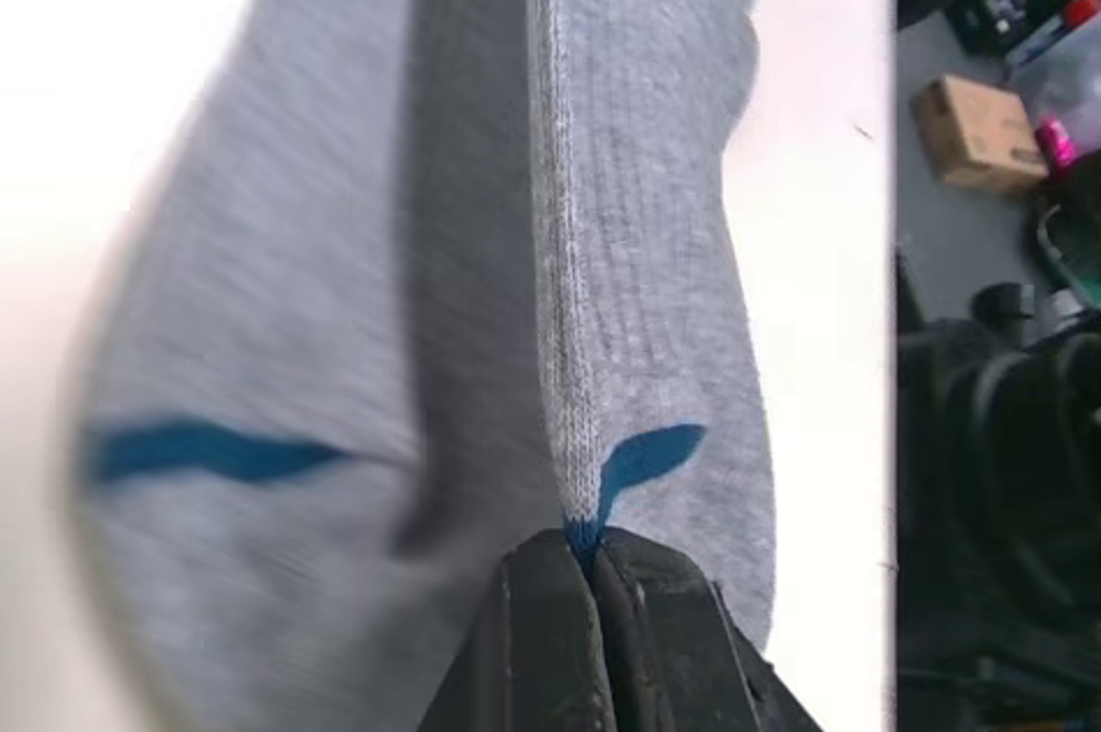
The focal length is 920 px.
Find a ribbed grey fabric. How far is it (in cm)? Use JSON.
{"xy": [457, 98], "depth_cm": 14.1}
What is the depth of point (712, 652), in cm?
6.9
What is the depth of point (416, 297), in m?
0.128
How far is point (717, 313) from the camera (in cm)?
13.0
